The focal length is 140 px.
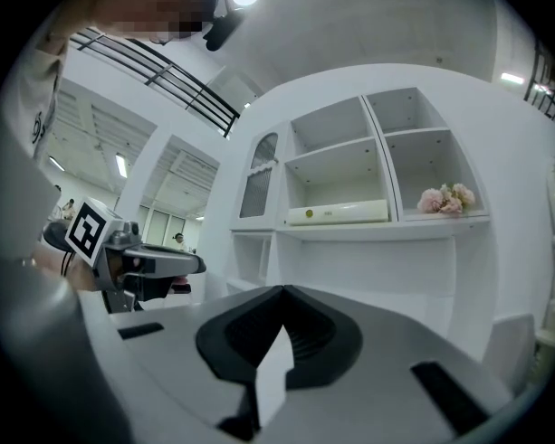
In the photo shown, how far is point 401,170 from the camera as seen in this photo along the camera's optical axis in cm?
46.1

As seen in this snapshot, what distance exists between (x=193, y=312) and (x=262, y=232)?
503 millimetres

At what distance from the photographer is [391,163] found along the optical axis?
0.320 metres

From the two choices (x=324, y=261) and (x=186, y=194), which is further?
(x=186, y=194)

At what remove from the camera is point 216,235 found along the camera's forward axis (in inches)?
48.90

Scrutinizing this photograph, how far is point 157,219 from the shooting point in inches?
179.46

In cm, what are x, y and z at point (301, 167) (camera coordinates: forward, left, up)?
(61.2, -11.4, 25.6)

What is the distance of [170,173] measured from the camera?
242.6cm

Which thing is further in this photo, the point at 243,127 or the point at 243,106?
the point at 243,106

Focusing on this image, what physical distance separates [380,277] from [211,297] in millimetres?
1198

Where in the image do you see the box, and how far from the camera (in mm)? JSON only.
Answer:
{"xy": [339, 212], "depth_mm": 384}

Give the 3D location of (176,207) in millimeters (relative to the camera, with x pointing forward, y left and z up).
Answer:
(4182, 3555, 499)

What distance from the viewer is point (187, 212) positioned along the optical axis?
4.533m

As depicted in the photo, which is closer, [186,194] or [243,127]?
[243,127]

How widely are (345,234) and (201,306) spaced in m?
0.471

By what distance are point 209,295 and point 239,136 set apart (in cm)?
194.6

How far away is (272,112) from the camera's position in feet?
4.538

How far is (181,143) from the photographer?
5.013 feet
